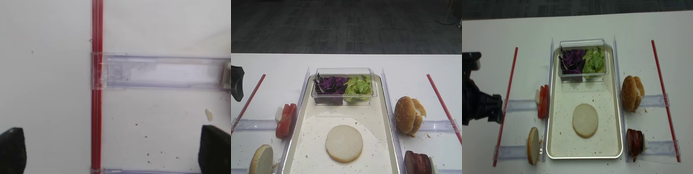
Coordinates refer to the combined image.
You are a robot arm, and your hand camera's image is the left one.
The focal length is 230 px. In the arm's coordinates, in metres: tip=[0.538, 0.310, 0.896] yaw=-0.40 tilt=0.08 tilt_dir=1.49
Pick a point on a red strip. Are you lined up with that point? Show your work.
Red strip: at (97, 96)
Spot straight below the gripper: (113, 80)
Gap right in the image ≈ -0.018 m
Gap up in the image ≈ -0.017 m
Image right, in the arm's axes = (cos(yaw), sin(yaw)) = (cos(-0.40), sin(-0.40)) = (0.921, -0.389)
Image up, in the arm's axes = (-sin(yaw), cos(yaw)) = (0.389, 0.921)
Move = gap right × image right + gap up × image up = -0.018 × (0.921, -0.389) + (-0.017) × (0.389, 0.921) = (-0.023, -0.009) m
New position = tip + move = (0.538, 0.310) + (-0.023, -0.009) = (0.515, 0.301) m
Length of the move = √((-0.023)² + (-0.009)²) = 0.025 m
Lined up (within 0.02 m)? 0.025 ≥ 0.02, so no
